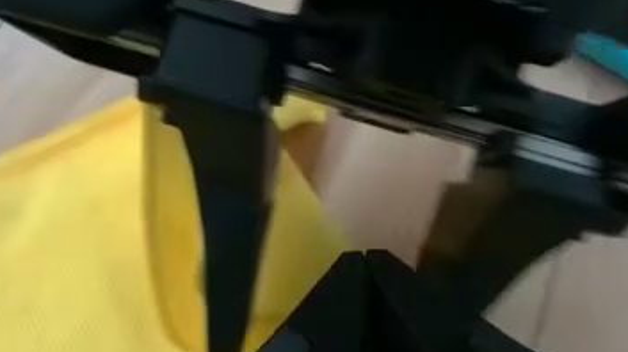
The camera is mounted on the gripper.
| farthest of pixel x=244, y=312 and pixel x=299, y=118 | pixel x=299, y=118 |
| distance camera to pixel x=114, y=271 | 21.4 cm |
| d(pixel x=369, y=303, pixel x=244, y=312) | 6.1 cm |
